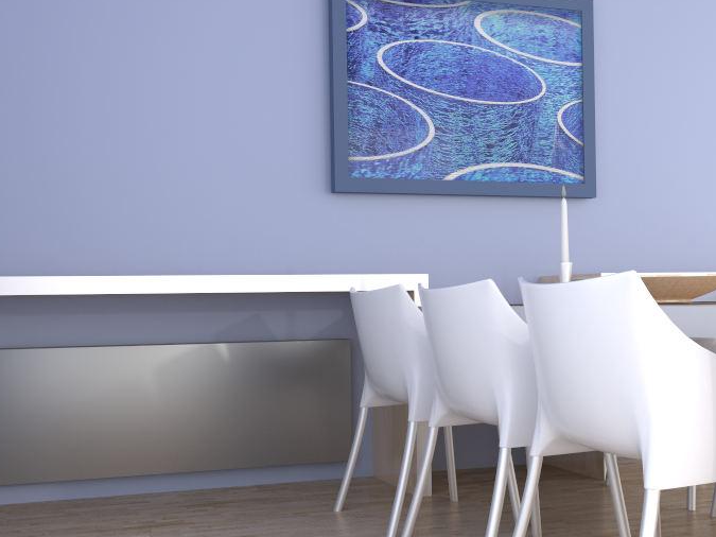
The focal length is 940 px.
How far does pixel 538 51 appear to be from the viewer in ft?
13.9

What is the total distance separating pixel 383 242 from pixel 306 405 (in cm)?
77

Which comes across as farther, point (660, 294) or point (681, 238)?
point (681, 238)

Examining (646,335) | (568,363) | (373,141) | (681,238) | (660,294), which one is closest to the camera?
(646,335)

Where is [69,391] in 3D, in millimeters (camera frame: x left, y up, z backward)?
(1082, -459, -3468)

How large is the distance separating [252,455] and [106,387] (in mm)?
639

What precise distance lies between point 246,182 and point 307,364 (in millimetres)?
781

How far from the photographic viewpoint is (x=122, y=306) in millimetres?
3629

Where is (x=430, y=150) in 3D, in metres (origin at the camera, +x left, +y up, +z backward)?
(-0.31, 0.50, -4.04)

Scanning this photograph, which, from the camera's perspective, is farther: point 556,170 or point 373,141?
point 556,170

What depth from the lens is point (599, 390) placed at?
1.95 m

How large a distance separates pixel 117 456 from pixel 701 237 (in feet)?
9.56

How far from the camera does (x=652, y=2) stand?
4.56 metres

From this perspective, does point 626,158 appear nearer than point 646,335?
No

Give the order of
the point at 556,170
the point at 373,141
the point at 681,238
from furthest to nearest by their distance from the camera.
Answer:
the point at 681,238 → the point at 556,170 → the point at 373,141

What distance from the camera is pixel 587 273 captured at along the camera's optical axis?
438 centimetres

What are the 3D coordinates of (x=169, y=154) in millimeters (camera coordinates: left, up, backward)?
(749, 452, -3716)

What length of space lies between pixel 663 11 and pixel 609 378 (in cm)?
316

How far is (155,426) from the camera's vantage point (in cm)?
357

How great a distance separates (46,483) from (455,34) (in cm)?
250

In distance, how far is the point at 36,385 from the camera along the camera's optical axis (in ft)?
11.2

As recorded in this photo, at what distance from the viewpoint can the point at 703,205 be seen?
462 cm

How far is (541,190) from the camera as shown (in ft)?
13.8
